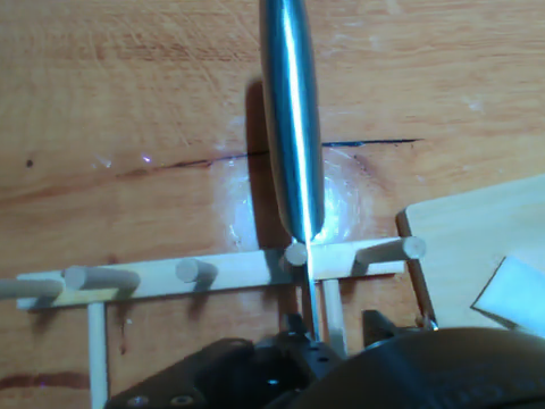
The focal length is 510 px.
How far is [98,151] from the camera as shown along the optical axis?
329 mm

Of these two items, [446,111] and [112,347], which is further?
[446,111]

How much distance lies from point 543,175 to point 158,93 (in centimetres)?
24.7

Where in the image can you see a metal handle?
(290, 125)

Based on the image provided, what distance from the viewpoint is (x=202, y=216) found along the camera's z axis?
0.330m

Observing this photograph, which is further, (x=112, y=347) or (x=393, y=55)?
(x=393, y=55)

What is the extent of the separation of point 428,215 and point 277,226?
9.3 cm

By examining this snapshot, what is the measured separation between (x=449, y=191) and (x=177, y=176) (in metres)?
0.176

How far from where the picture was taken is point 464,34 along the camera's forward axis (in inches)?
13.63

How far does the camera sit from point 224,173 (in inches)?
13.08

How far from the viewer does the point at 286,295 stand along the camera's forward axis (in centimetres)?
33.0

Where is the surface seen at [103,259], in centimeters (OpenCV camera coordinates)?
(-10.8, 3.5, 32.4)

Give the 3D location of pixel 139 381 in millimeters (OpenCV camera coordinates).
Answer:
(-84, 112, 322)

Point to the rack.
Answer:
[182, 273]

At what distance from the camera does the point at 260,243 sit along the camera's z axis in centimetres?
33.1

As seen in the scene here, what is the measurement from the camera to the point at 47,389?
317 mm

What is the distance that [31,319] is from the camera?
319mm

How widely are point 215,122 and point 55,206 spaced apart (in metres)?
0.117
